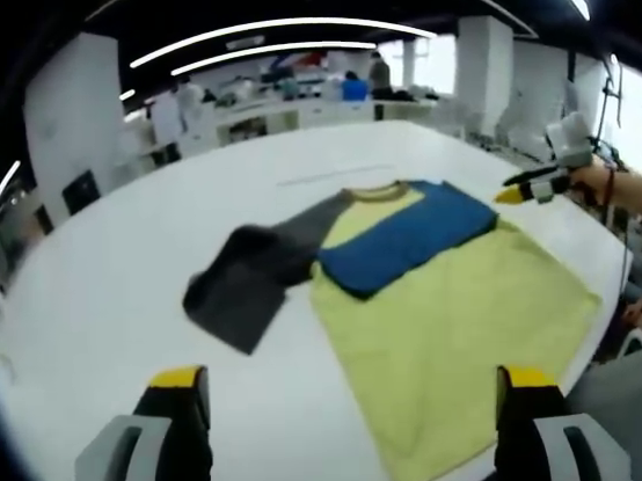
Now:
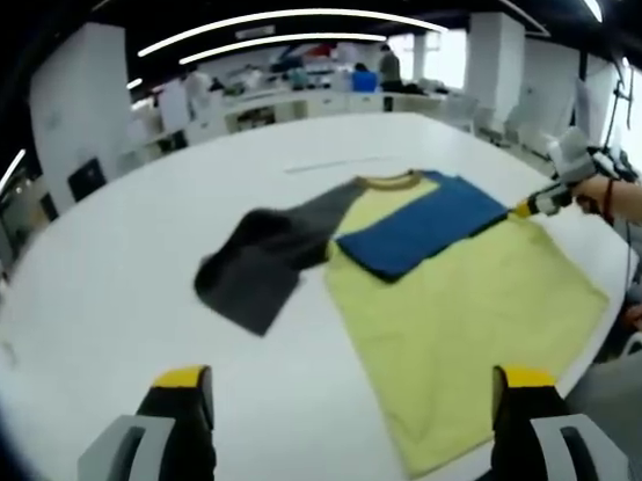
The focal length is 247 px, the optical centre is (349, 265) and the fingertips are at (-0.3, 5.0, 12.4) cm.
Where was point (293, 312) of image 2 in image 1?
[279, 329]
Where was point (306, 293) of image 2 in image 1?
[292, 310]
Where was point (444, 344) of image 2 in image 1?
[431, 357]
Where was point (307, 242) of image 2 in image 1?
[293, 258]
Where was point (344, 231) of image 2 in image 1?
[330, 245]
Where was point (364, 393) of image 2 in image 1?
[351, 410]
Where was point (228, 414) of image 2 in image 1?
[221, 430]
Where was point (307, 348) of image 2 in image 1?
[294, 365]
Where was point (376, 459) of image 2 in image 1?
[365, 475]
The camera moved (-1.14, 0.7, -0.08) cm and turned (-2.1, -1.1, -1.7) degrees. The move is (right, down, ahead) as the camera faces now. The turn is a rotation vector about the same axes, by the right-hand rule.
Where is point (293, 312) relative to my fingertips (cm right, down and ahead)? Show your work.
In image 1: (279, 329)
Lens distortion: too large to triangulate
Depth by eye: about 24.3 cm
Right of the camera: about -5.7 cm
Down from the camera: about 4.7 cm
Offset = (right, down, depth) - fingertips = (-5.7, 4.7, 24.3) - (-0.3, 5.0, 12.4) = (-5.4, -0.3, 11.9) cm
Is that point where the fingertips would close? no
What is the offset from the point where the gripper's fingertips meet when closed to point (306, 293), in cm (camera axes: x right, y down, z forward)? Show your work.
In image 1: (292, 310)
Lens distortion: too large to triangulate
Depth by eye: about 25.9 cm
Right of the camera = (x - centre x) * depth / focal length = (306 - 349) * 25.9 / 247 = -4.5 cm
Down from the camera = (y - centre y) * depth / focal length = (293 - 265) * 25.9 / 247 = 2.9 cm
Offset = (right, down, depth) - fingertips = (-4.5, 2.9, 25.9) - (-0.3, 5.0, 12.4) = (-4.2, -2.1, 13.5) cm
Is that point where the fingertips would close? no
